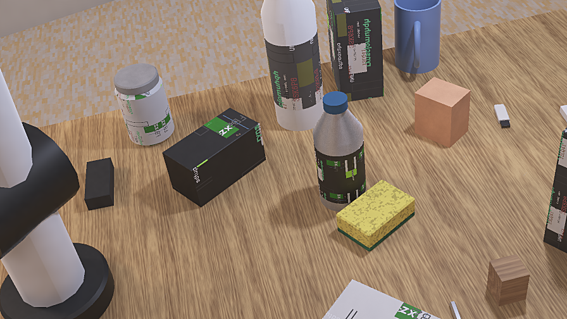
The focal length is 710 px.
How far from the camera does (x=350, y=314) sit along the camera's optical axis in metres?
0.718

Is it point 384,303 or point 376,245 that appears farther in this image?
point 376,245

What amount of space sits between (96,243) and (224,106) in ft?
1.060

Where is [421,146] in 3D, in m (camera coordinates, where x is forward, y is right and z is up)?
(1.020, 0.197, 0.019)

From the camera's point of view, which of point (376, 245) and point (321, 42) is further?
point (321, 42)

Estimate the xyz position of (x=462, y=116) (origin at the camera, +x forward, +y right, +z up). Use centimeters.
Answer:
(100.0, 25.1, 6.1)

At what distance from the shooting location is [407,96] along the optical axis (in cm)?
111.5

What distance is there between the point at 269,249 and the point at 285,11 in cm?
31.7

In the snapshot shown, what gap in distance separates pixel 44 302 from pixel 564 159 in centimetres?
60.5

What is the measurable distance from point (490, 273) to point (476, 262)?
1.94 inches

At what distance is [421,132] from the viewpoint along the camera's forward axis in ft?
3.393

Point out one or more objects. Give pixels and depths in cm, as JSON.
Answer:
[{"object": "jar", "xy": [143, 104], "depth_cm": 104.0}, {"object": "USB stick", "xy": [502, 116], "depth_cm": 103.9}, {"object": "box", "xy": [99, 184], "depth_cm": 100.4}, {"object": "bottle", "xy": [339, 153], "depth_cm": 87.3}]

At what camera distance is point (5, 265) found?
2.605 feet

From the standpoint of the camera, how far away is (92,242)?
0.950m

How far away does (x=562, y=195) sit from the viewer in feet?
2.615

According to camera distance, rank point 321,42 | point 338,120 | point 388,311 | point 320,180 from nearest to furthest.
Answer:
point 388,311 → point 338,120 → point 320,180 → point 321,42

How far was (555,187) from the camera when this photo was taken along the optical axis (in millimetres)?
798

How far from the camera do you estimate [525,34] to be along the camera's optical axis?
1.210m
